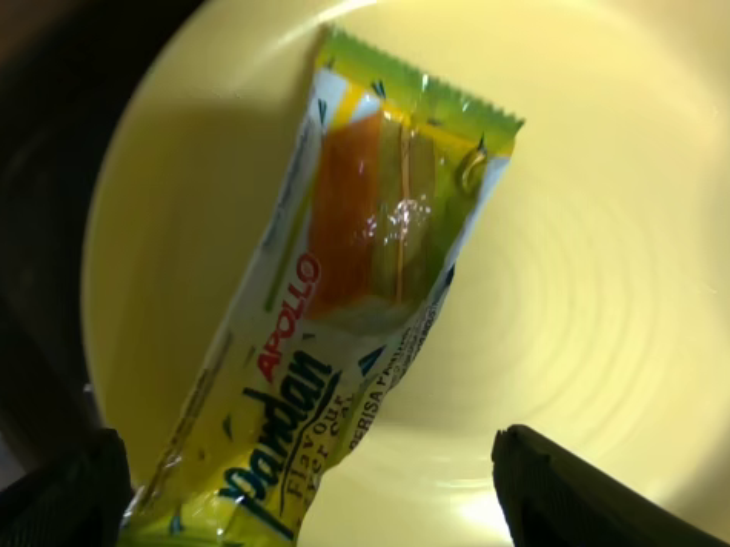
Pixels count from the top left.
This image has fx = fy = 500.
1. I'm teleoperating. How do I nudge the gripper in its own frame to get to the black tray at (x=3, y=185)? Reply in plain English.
Roughly 8.6cm left, 3.4cm up and 6.7cm forward.
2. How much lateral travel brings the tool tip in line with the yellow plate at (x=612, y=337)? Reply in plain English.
Just about 8.1cm right.
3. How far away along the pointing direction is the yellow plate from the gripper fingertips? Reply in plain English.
3.9cm.
